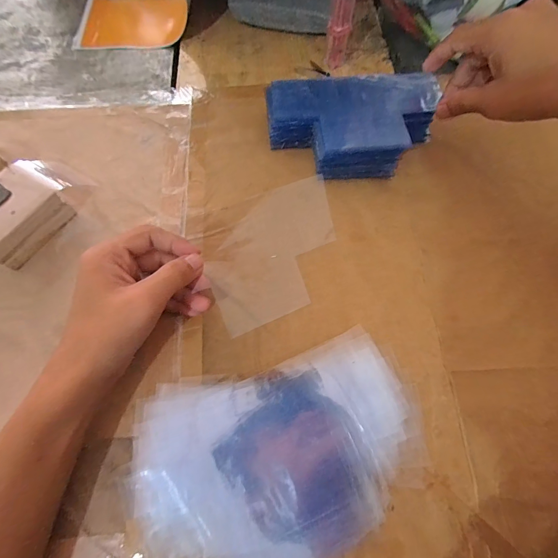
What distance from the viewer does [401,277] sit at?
0.29 metres

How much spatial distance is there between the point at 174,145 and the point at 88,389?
10.66 inches

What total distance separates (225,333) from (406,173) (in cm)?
25.7

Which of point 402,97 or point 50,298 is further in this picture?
point 402,97

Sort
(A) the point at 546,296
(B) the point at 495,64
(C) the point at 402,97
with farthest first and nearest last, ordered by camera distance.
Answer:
1. (C) the point at 402,97
2. (A) the point at 546,296
3. (B) the point at 495,64

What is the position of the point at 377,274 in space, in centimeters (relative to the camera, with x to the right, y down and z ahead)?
(9.5, -0.5, 29.3)

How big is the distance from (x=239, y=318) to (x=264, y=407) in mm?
78

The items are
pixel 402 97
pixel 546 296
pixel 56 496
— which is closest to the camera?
pixel 56 496

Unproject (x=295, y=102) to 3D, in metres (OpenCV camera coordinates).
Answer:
(0.017, -0.184, 0.320)

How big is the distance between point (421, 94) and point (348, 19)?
135 mm

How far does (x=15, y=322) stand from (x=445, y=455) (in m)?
0.39

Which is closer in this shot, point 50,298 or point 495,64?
point 495,64

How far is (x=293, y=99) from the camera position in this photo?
323mm

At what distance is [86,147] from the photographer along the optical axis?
1.148 feet

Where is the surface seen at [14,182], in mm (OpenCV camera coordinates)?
(-252, -92, 292)

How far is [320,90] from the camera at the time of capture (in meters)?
0.33

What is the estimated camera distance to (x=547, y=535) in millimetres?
232

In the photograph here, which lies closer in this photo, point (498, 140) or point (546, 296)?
point (546, 296)

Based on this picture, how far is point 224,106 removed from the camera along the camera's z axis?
1.249 ft

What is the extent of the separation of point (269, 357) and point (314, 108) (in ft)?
0.84

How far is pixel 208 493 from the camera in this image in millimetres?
223

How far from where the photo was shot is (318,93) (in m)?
0.33

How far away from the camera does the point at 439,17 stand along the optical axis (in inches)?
15.00
